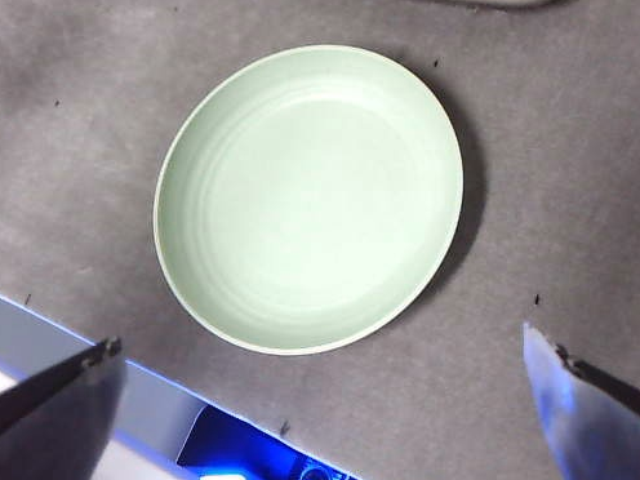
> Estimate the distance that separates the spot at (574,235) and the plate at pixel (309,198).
15.9 cm
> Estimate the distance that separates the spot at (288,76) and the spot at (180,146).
8.6 cm
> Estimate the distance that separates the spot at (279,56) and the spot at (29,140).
22.0 cm
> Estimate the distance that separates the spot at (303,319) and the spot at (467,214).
11.6 cm
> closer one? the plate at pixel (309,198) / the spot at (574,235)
the spot at (574,235)
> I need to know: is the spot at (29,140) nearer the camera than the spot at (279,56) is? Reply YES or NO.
NO
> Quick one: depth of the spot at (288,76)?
38.8 cm
